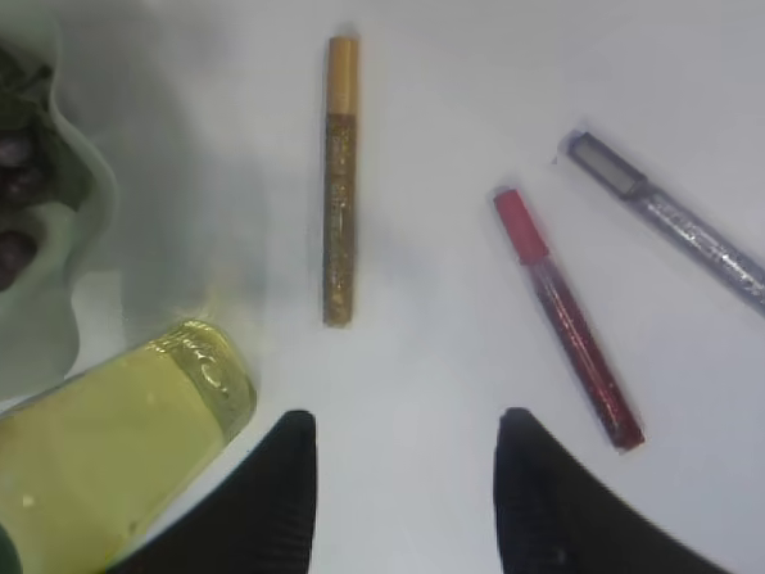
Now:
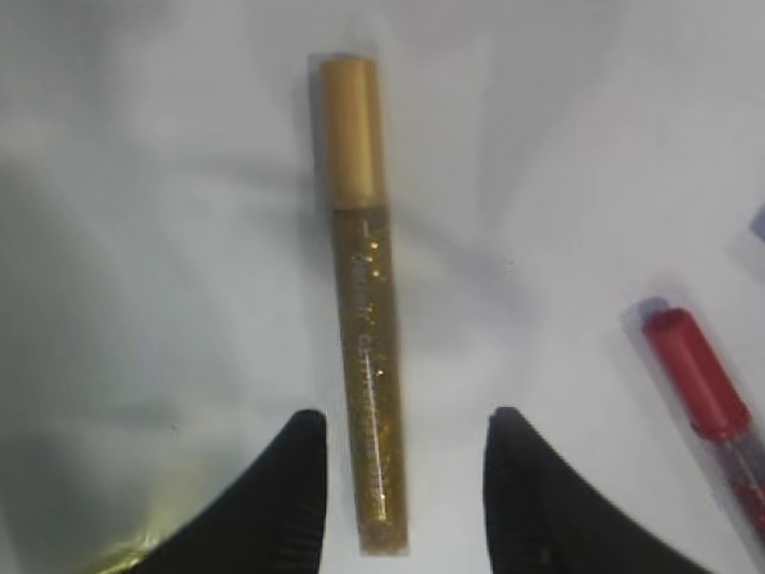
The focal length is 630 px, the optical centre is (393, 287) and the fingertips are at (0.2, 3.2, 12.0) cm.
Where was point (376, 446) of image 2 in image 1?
[337, 248]
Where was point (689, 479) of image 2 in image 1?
[520, 298]
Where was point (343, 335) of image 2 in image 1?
[325, 184]
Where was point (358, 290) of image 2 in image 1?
[335, 158]
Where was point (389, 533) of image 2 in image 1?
[340, 310]
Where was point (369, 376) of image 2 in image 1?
[336, 207]
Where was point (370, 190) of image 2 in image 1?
[347, 105]
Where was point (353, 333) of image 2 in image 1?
[330, 182]
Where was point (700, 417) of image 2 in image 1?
[519, 250]
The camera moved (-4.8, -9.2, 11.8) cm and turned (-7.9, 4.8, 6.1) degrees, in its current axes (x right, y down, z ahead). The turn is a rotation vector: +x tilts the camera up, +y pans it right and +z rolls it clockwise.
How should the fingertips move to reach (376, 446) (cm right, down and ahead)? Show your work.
Same point in image 1: (337, 248)
Lens distortion: small
Corrected for the turn = (337, 248) rotated by (7.9, -4.8, -6.1) degrees = (273, 168)
Disparity in y = 168 - 446 = -278 px
Pixels from centre = 168 - 287 = -119 px
Depth = (focal length · move down - pixels from centre · move ahead) / disparity = (630 · (-9.2) - (-119) · 11.8) / (-278) = (-5796 - (-1404.2)) / (-278) = -4391.8 / (-278) = 15.8 cm
Right of the camera = (x - centre x) · depth / focal length = (376 - 393) · 15.8 / 630 = -0.4 cm
Down from the camera = (y - centre y) · depth / focal length = (446 - 287) · 15.8 / 630 = 4.0 cm
Offset = (right, down, depth) - fingertips = (-0.4, 4.0, 15.8) - (0.2, 3.2, 12.0) = (-0.6, 0.8, 3.8) cm
Between the fingers? no
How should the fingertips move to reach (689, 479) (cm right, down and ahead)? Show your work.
Same point in image 1: (520, 298)
Lens distortion: small
Corrected for the turn = (520, 298) rotated by (7.9, -4.8, -6.1) degrees = (463, 201)
Disparity in y = 201 - 479 = -278 px
Pixels from centre = 201 - 287 = -86 px
Depth = (focal length · move down - pixels from centre · move ahead) / disparity = (630 · (-9.2) - (-86) · 11.8) / (-278) = (-5796 - (-1014.8)) / (-278) = -4781.2 / (-278) = 17.2 cm
Right of the camera = (x - centre x) · depth / focal length = (689 - 393) · 17.2 / 630 = 8.1 cm
Down from the camera = (y - centre y) · depth / focal length = (479 - 287) · 17.2 / 630 = 5.2 cm
Offset = (right, down, depth) - fingertips = (8.1, 5.2, 17.2) - (0.2, 3.2, 12.0) = (7.9, 2.0, 5.2) cm
Between the fingers? no
